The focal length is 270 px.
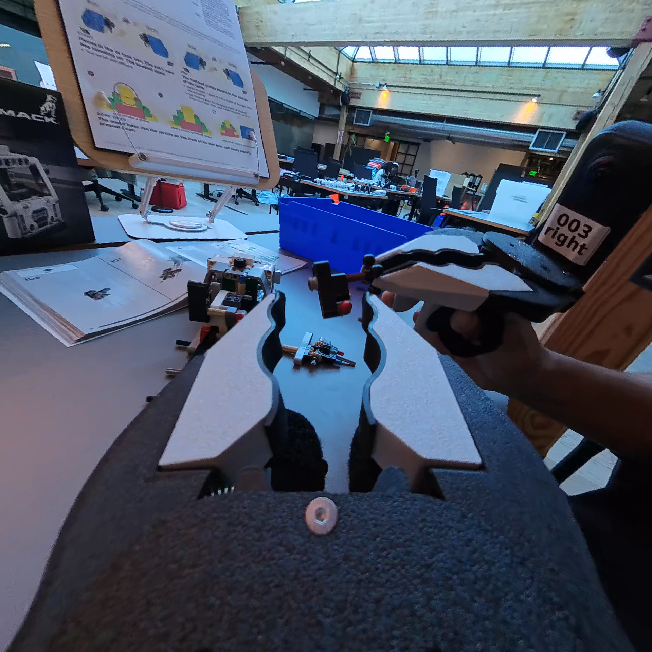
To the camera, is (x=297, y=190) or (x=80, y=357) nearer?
(x=80, y=357)

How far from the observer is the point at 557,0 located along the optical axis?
3.444 m

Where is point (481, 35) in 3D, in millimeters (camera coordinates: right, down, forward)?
(2209, -4125, 3889)

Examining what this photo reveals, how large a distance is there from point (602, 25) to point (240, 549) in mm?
5973

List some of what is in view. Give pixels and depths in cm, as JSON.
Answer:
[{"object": "wooden stand", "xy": [266, 129], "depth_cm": 56.9}, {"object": "grey table", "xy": [88, 405], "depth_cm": 19.6}, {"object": "blue bin", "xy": [345, 236], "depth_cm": 50.7}, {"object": "open instruction booklet", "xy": [98, 289], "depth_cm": 32.1}, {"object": "part-built truck model", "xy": [229, 292], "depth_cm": 28.0}, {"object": "red pin", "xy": [345, 308], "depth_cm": 14.6}]

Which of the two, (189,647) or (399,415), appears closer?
(189,647)

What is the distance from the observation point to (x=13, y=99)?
1.029ft

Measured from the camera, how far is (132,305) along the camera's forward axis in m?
0.306

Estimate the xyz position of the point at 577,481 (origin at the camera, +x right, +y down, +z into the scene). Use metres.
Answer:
(1.054, 0.650, 1.148)

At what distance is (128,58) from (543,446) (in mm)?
1259

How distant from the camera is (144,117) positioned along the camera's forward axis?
0.424 metres

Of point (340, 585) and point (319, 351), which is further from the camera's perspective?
point (319, 351)

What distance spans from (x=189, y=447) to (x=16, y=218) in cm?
49.0

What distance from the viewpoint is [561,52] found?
475.5cm

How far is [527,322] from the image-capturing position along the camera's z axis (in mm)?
213

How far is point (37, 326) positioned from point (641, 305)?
101.3 cm

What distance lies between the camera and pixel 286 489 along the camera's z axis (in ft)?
0.555

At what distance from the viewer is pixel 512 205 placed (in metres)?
3.437
